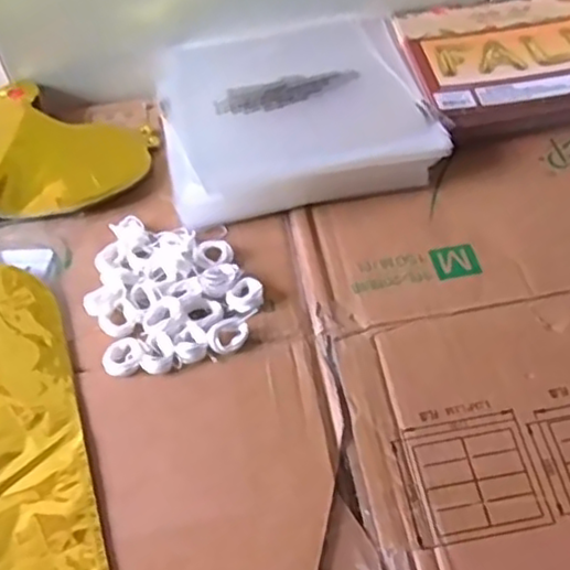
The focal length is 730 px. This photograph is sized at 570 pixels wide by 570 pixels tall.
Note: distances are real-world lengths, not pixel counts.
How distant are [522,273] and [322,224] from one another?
0.532 feet

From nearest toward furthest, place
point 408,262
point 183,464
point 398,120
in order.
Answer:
point 183,464
point 408,262
point 398,120

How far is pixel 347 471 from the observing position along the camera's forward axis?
44.7 centimetres

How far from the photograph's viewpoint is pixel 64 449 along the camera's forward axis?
1.544ft

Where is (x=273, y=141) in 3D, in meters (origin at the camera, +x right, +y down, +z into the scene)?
(-0.008, -0.117, 0.635)

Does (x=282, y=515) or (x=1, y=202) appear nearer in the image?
(x=282, y=515)

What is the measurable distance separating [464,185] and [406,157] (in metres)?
0.05

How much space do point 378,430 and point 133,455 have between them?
0.522 feet

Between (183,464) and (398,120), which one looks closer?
(183,464)

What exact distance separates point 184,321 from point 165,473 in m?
0.12

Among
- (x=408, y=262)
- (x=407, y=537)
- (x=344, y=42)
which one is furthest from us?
(x=344, y=42)

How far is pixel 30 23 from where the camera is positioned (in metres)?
0.69

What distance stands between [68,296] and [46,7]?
27.0 centimetres

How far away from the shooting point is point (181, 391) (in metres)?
0.49

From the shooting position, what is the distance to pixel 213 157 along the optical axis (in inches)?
24.64

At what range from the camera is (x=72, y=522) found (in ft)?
1.42

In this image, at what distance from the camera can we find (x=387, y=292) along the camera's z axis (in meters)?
0.54

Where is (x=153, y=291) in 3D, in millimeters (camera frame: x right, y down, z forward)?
(-97, 6, 552)

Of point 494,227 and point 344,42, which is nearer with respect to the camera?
point 494,227

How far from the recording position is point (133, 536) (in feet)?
1.39

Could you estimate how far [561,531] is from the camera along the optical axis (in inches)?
16.00

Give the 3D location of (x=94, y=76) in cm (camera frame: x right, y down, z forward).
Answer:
(-17.6, -18.9, 72.2)

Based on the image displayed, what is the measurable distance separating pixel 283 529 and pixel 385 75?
43.0cm
